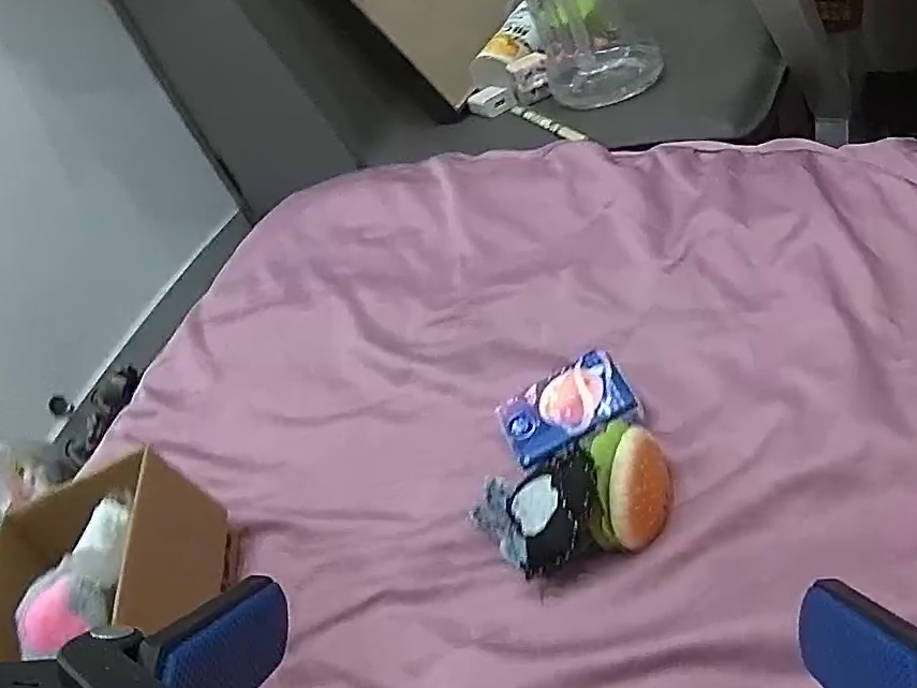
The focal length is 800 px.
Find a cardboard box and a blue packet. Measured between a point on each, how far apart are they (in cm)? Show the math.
Cardboard box: at (181, 561), depth ≈ 42.0 cm
Blue packet: at (580, 396), depth ≈ 43.8 cm
Difference in the image plane ≈ 24.7 cm
Depth difference = 43.8 - 42.0 = 1.8 cm
Straight-line distance = sqrt(difference in the image plane^2 + depth difference^2) = sqrt(24.7^2 + 1.8^2) = 24.8 cm
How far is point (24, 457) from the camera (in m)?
1.28
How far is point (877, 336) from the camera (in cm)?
41.1
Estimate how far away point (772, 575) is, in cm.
34.2
